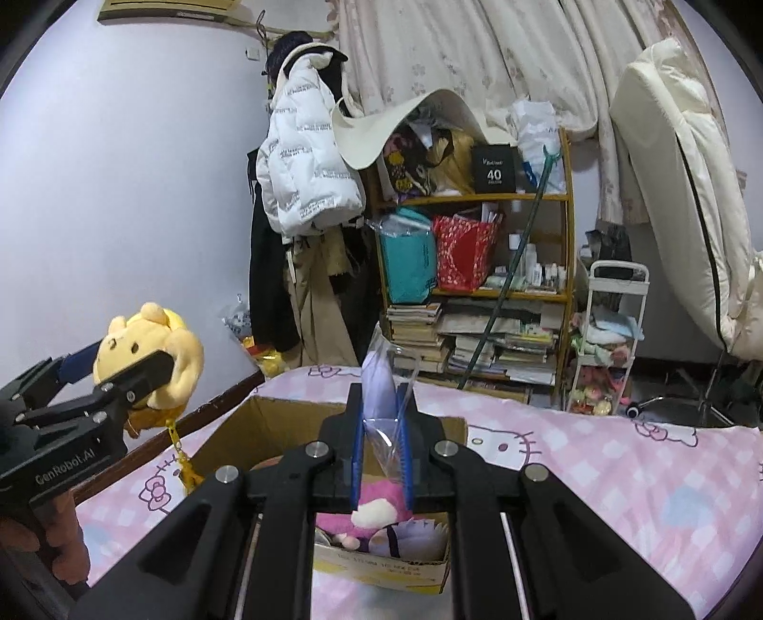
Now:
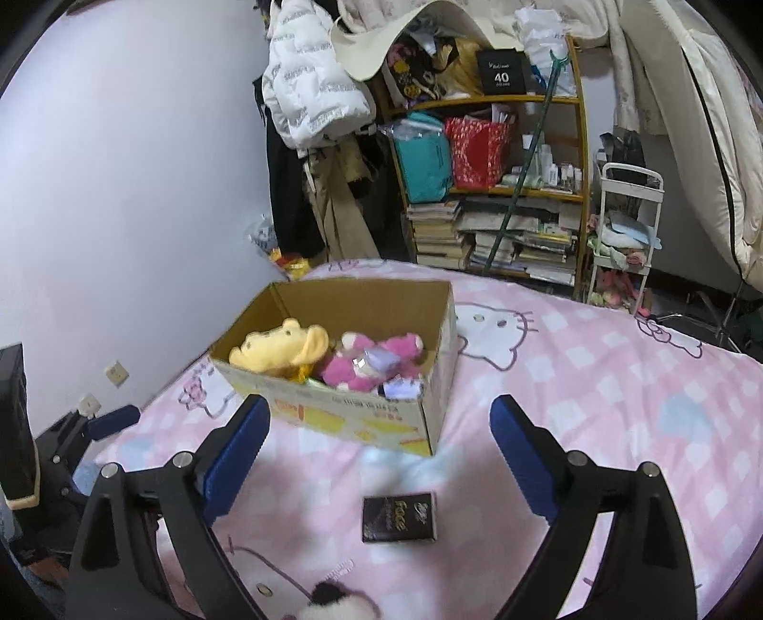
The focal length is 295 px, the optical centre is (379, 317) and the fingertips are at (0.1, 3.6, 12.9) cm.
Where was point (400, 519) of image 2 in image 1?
out of view
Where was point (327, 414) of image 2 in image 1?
[326, 562]
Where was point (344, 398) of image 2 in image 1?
[353, 557]
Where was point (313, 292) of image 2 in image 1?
[301, 414]
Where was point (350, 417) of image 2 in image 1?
[355, 568]
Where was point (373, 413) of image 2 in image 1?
[387, 570]
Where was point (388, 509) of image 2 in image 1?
out of view
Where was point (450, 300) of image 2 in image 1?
[465, 440]
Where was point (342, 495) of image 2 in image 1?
out of view
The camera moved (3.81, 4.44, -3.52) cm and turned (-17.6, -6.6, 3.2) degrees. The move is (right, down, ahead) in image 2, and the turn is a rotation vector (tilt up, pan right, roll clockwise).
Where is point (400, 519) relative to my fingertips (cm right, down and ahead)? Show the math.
Match in image 1: out of view, so can't triangulate
Depth by eye ≈ 20.9 cm
Right of the camera ≈ 1.8 cm
Down from the camera ≈ 17.3 cm
Offset = (right, down, depth) − fingertips = (1.8, 17.3, 20.9) − (0.1, 3.6, 12.9) = (1.7, 13.7, 8.0) cm
Between the fingers? no
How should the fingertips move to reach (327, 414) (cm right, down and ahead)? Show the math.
Match in image 1: (326, 562)
Lens distortion: too large to triangulate
Depth by eye ≈ 26.2 cm
Right of the camera ≈ -4.9 cm
Down from the camera ≈ 9.1 cm
Offset = (right, down, depth) − fingertips = (-4.9, 9.1, 26.2) − (0.1, 3.6, 12.9) = (-5.0, 5.5, 13.3) cm
Between the fingers? no
